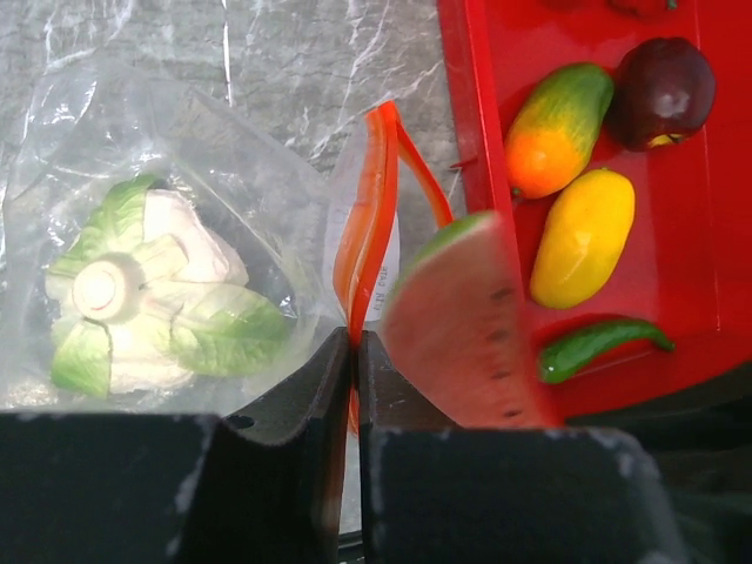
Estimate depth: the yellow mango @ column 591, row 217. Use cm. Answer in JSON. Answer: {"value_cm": 34.3}
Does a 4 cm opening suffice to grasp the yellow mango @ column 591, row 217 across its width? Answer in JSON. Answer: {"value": false}
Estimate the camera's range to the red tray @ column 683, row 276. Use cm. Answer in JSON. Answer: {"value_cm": 42.4}
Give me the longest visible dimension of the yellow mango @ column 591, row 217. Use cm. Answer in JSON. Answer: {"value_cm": 11.3}
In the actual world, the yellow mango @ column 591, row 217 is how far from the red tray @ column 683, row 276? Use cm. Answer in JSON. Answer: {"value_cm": 15.5}
